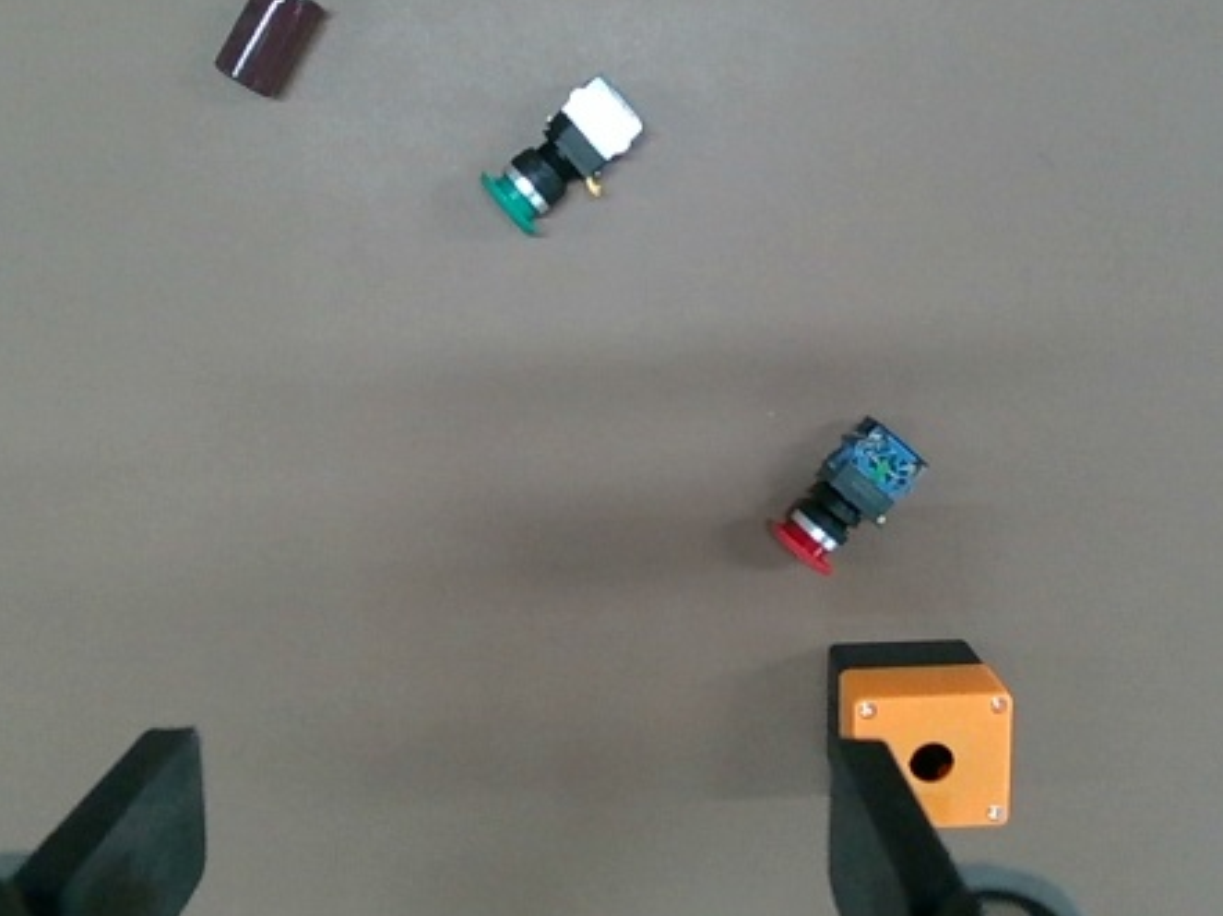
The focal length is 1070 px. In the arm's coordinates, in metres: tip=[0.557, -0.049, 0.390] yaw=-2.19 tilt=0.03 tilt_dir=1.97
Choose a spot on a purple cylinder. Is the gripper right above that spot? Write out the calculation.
Purple cylinder: pixel (278, 20)
Going straight down, the gripper lands at: (581, 375)
Offset right in the picture ≈ -0.138 m
Offset up in the picture ≈ 0.175 m
Picture right, in the arm's axes = (cos(yaw), sin(yaw)) = (cos(-2.19), sin(-2.19)) = (-0.580, -0.814)
Picture up, in the arm's axes = (-sin(yaw), cos(yaw)) = (0.814, -0.580)
Move = offset right × picture right + offset up × picture up = -0.138 × (-0.580, -0.814) + 0.175 × (0.814, -0.580) = (0.222, 0.011) m
Goal = tip + move = (0.557, -0.049) + (0.222, 0.011) = (0.779, -0.038) m
Length of the move = √(0.222² + 0.011²) = 0.222 m
Lined up (within 0.02 m)? 0.222 ≥ 0.02, so no
